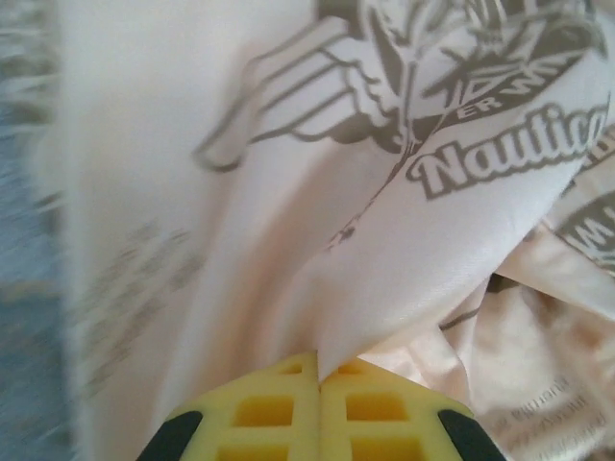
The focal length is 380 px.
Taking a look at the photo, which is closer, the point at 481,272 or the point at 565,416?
the point at 481,272

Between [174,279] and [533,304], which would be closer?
[174,279]

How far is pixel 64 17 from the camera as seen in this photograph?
0.093 m

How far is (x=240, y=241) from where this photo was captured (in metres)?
0.101

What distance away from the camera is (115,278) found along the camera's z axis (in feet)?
0.315

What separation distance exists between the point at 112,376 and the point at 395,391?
7.1 centimetres

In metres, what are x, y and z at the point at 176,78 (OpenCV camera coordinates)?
(-0.037, -0.041, 0.101)

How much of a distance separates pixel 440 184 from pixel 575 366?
8.6 cm

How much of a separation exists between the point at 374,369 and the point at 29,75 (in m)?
0.105

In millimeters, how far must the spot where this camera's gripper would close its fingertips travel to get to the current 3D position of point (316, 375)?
18

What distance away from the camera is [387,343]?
0.273 feet

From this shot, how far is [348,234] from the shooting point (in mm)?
91

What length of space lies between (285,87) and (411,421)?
3.43 inches

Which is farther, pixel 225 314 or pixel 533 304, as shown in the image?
pixel 533 304

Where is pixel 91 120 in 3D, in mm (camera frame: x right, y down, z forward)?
(-56, -28, 95)

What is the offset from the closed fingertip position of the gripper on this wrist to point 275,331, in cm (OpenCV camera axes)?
(-1.0, -1.0, -0.1)

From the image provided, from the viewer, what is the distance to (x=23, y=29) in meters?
0.090

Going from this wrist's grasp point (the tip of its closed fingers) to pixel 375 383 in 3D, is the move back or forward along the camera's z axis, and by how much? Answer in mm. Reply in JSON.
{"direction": "back", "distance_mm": 20}

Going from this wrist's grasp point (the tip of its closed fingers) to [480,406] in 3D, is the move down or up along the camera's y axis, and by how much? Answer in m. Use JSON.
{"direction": "down", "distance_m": 0.021}

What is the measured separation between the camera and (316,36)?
107 millimetres

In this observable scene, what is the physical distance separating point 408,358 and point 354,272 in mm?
41

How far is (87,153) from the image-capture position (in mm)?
94

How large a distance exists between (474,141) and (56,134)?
0.101 meters

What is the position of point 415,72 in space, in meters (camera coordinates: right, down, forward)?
(0.031, -0.047, 0.112)

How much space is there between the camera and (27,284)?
0.293 ft
